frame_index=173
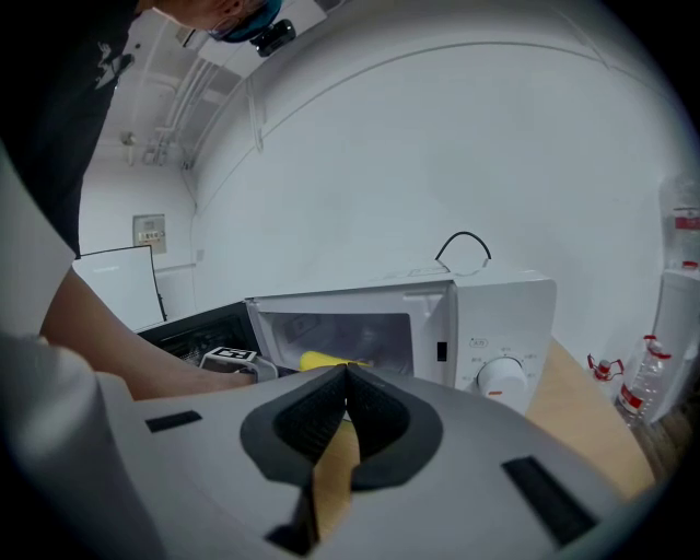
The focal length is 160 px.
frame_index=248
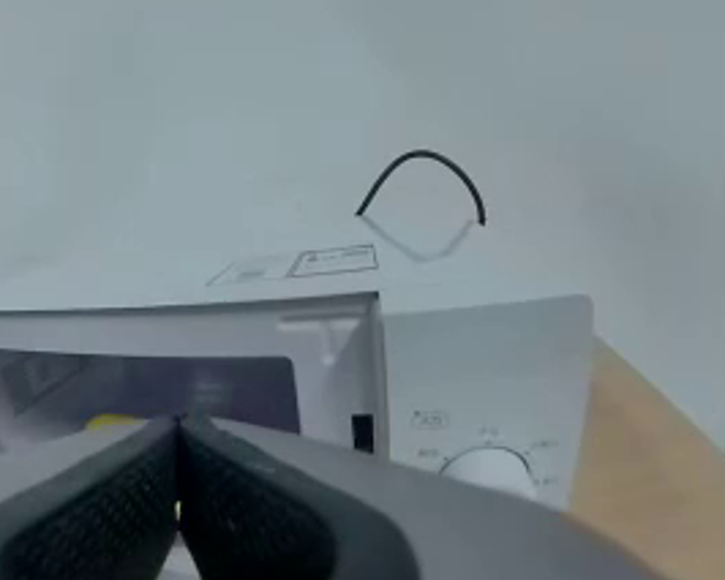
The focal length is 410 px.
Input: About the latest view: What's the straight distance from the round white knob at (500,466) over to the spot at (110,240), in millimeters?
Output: 779
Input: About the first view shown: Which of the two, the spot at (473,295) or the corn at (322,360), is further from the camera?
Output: corn at (322,360)
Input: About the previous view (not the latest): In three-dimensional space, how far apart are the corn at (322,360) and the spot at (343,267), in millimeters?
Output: 537
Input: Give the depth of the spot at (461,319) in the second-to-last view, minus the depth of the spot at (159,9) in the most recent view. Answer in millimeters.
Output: -471
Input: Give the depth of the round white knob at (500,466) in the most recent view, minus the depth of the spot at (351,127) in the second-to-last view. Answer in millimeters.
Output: -462
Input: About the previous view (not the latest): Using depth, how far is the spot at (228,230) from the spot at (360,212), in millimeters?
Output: 1259
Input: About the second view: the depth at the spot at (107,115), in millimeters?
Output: 627
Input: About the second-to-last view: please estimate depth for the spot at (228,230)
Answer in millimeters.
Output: 1236
